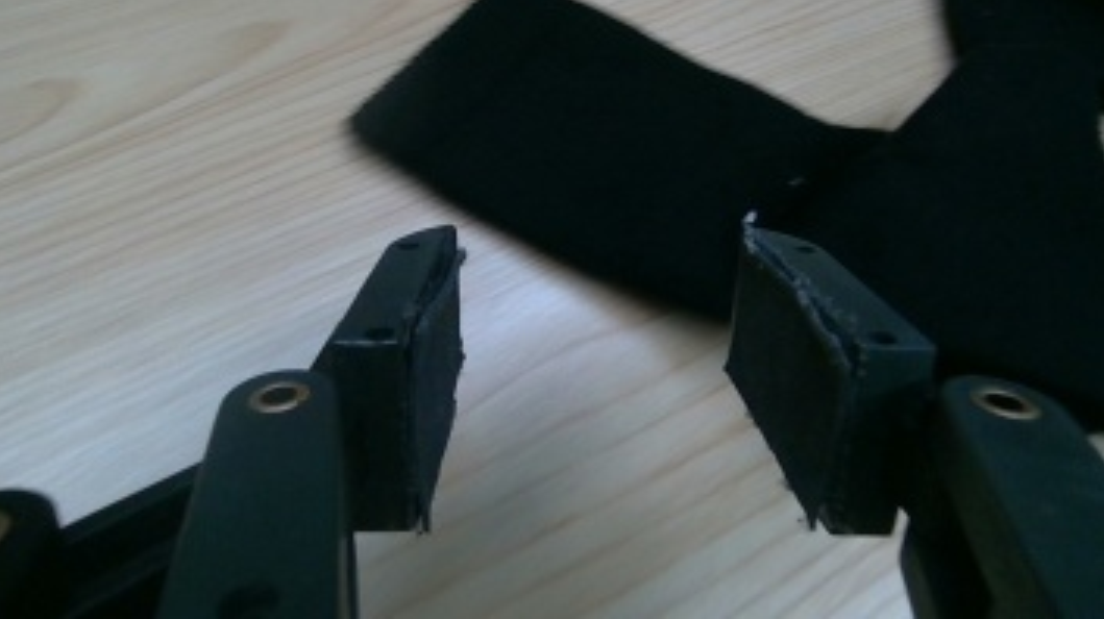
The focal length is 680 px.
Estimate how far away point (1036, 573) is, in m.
0.047
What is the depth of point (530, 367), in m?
0.135
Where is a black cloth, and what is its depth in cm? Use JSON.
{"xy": [602, 145], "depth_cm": 16.4}
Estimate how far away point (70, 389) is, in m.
0.121
